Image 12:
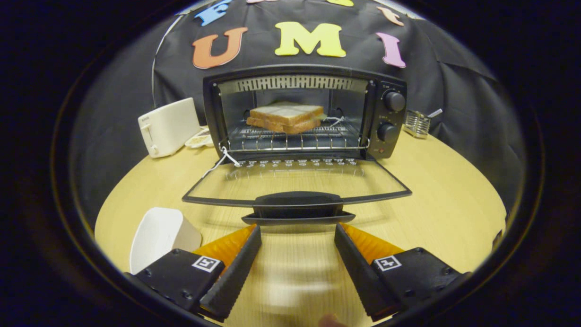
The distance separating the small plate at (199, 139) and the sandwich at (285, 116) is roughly 0.331 m.
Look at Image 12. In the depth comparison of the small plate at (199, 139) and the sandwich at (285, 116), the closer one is the sandwich.
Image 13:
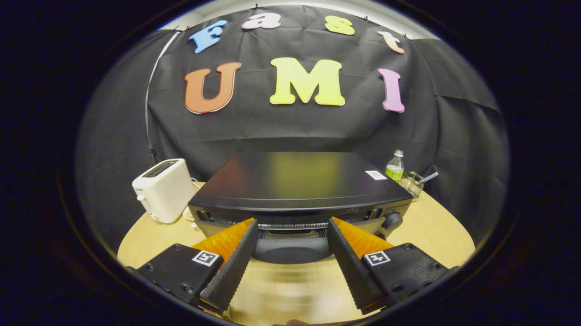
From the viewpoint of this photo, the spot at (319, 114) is 0.601 m away.
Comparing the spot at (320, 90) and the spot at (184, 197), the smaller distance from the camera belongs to the spot at (184, 197).
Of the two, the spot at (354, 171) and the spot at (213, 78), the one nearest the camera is the spot at (354, 171).
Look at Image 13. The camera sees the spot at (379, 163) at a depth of 0.698 m.
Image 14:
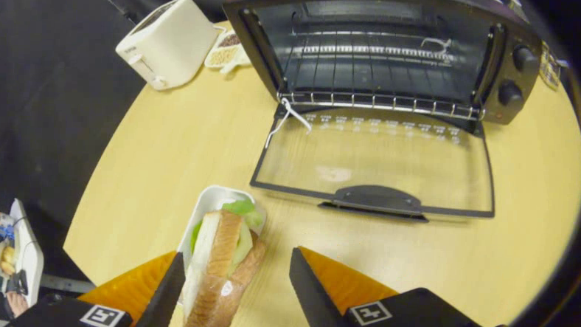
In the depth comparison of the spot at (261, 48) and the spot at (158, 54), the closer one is the spot at (261, 48).
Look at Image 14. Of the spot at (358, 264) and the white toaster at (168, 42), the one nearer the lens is the spot at (358, 264).
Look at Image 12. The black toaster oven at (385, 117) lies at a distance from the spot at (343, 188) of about 0.153 m.
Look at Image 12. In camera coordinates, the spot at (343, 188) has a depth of 0.209 m.
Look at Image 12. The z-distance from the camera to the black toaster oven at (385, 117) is 0.206 m.
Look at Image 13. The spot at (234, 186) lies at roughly 0.195 m from the camera.
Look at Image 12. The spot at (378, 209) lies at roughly 0.168 m from the camera.
